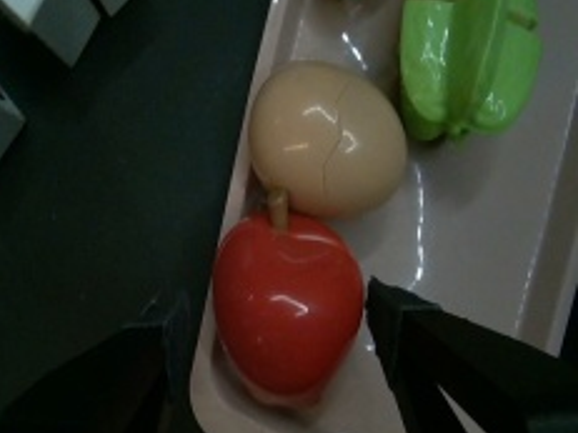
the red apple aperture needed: 0.05 meters
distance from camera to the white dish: 0.18 meters
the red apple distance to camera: 0.13 meters
